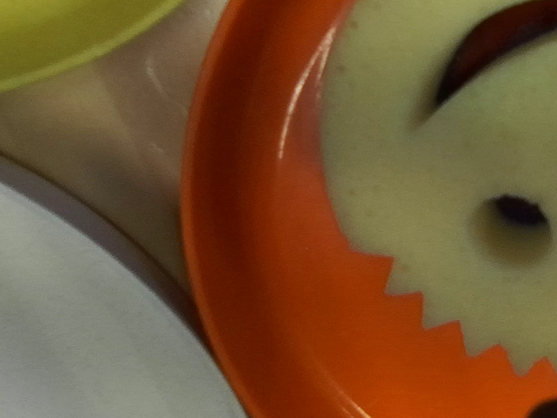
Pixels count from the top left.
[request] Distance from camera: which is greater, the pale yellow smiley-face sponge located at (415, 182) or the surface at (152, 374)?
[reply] surface at (152, 374)
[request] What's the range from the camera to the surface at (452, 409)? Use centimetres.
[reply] 25.5
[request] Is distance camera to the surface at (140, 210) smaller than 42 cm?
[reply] yes
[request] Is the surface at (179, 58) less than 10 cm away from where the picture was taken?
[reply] no
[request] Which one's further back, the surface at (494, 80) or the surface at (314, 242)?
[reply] surface at (314, 242)
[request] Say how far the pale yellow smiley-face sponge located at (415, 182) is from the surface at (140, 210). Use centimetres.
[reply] 9.9
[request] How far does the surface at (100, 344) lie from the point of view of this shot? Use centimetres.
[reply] 26.8
